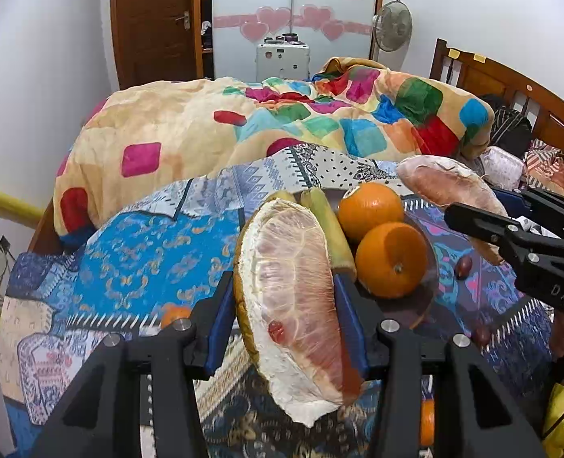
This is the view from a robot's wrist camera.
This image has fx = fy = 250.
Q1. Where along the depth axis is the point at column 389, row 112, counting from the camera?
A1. 62.8cm

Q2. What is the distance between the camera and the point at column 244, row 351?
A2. 17.6cm

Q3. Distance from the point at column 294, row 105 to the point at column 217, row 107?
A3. 21.6cm

